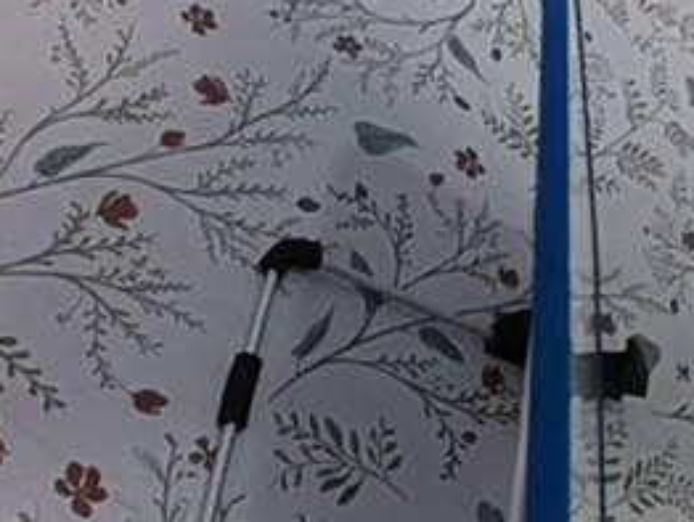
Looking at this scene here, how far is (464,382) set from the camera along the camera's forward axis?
0.36 metres

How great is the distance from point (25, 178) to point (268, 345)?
110mm

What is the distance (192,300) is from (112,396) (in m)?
0.05

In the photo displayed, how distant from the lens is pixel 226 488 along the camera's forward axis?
300 millimetres

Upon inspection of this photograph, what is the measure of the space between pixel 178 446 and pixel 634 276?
0.819ft

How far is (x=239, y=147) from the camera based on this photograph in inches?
14.58

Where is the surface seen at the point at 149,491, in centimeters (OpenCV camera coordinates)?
(-6.6, 7.4, 28.8)

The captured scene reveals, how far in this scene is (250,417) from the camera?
31.6 centimetres

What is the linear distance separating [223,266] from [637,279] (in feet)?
0.70

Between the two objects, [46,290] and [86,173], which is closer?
[46,290]

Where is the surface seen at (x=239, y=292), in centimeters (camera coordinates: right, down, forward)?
(-4.0, 1.2, 33.8)

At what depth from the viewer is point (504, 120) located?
44.9cm

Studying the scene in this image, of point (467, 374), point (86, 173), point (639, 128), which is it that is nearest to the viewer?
point (86, 173)

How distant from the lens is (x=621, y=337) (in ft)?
1.35

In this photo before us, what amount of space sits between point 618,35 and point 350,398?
1.063 feet

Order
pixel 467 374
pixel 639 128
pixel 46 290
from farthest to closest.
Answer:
pixel 639 128
pixel 467 374
pixel 46 290

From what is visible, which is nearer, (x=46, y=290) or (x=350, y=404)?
(x=46, y=290)

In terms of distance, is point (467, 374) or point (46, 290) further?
point (467, 374)

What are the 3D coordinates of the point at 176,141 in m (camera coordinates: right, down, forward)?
(-0.069, -0.047, 0.357)

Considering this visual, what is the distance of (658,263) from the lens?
0.45 m

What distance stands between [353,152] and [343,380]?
4.25 inches

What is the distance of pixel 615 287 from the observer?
426 mm

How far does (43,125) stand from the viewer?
1.098ft
